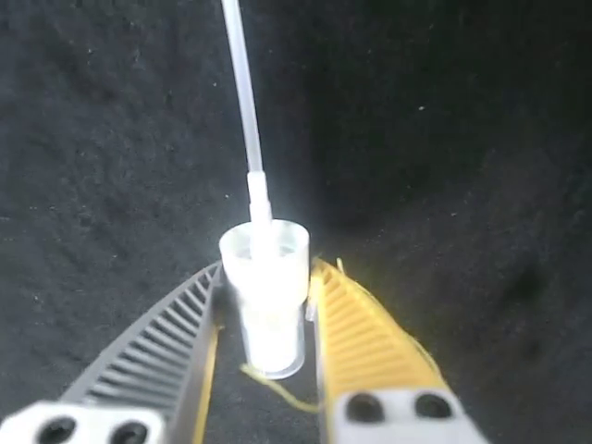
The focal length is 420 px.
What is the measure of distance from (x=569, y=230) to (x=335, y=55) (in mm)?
88

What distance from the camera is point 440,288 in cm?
14.1

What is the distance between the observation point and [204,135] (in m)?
0.129

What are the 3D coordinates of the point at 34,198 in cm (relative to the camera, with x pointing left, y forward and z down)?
(8.6, 14.5, -0.6)

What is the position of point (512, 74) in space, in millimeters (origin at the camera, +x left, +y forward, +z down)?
(-62, 115, -39)

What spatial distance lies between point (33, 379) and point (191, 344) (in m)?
0.125

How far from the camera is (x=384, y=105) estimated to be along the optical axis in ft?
0.404

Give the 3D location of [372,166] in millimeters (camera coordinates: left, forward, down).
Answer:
(-26, 128, -15)

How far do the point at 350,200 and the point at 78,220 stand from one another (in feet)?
0.306

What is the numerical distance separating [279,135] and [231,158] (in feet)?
0.055

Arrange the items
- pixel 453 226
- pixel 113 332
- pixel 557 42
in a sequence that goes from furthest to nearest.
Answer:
1. pixel 113 332
2. pixel 453 226
3. pixel 557 42

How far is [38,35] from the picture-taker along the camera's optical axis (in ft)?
0.408

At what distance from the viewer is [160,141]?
0.132m

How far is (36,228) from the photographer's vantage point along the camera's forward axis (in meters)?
0.150

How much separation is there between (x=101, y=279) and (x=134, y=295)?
0.043ft

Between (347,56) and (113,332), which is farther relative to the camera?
(113,332)

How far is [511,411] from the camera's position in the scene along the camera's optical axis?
154 millimetres

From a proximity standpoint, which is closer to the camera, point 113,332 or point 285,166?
point 285,166

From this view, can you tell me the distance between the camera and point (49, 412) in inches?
2.85

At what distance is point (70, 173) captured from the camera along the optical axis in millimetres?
140

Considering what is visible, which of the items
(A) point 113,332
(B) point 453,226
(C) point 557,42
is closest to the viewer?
(C) point 557,42

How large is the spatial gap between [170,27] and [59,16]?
33mm
